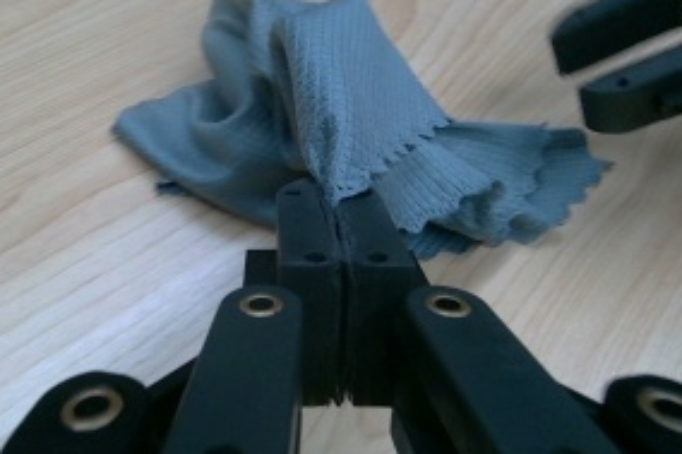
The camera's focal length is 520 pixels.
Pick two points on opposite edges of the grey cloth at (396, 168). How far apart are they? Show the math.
Physical span ≈ 12.7 cm
Edges: (204, 49), (510, 239)
Span in pixels = √((510 - 204)² + (239 - 49)²) = 360 px
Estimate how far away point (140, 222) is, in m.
0.174
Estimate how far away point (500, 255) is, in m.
0.179
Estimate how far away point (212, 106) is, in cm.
19.7
